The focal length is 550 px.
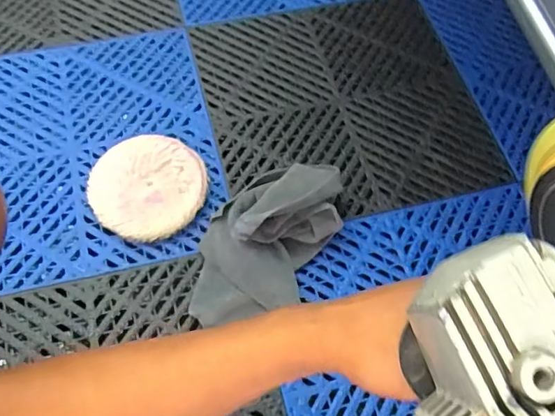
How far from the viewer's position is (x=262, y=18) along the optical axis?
929mm

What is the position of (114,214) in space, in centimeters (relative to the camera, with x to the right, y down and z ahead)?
(-21.2, 0.9, 71.4)

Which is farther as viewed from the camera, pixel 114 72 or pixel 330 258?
pixel 114 72

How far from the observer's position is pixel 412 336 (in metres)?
0.335

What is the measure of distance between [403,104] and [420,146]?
0.090 metres

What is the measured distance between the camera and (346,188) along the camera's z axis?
2.526 ft

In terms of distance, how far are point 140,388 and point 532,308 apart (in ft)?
0.738

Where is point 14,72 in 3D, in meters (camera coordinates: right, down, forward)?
(-0.399, -0.205, 0.828)

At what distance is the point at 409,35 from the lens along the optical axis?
933 mm

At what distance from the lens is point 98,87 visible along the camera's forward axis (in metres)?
0.841

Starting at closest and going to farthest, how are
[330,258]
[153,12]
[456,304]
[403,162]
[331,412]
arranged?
[456,304] → [331,412] → [330,258] → [403,162] → [153,12]

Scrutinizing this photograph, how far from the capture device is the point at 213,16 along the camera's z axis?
0.928 meters

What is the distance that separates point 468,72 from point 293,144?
30.6 centimetres

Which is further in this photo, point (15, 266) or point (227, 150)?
point (227, 150)

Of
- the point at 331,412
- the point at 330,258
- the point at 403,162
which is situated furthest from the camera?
the point at 403,162

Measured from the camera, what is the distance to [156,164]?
74.7 cm

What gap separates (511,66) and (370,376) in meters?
0.706

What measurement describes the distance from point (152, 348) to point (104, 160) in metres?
0.457

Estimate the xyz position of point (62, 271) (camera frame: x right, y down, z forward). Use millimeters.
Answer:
(-272, 80, 693)

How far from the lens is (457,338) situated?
258 mm

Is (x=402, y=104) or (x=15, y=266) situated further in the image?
(x=402, y=104)

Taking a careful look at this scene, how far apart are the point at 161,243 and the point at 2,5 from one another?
0.517 meters

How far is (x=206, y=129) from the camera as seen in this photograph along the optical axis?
81.8 centimetres
